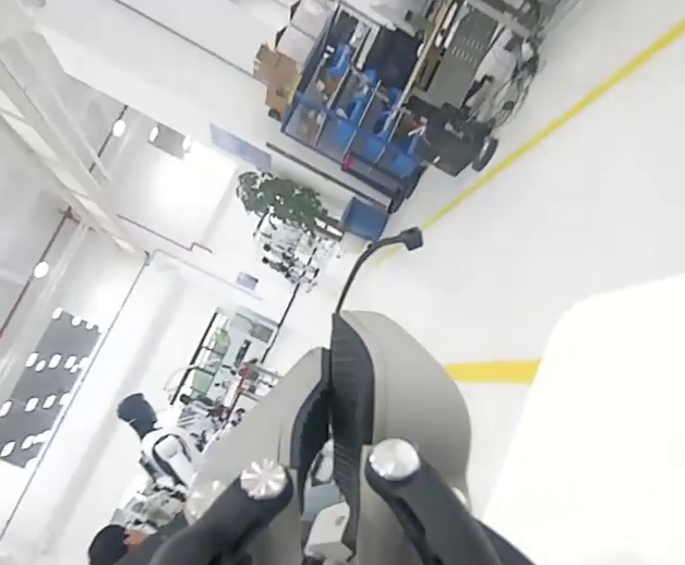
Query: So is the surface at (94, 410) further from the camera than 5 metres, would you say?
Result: yes
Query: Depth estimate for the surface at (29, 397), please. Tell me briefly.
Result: That's 6.42 metres.
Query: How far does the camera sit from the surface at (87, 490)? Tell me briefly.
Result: Around 6.26 metres.
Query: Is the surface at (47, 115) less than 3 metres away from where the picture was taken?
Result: no
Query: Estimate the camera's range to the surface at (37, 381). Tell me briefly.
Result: Somewhere near 6.49 metres.
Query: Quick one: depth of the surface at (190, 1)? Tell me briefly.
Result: I'd say 5.01 metres.
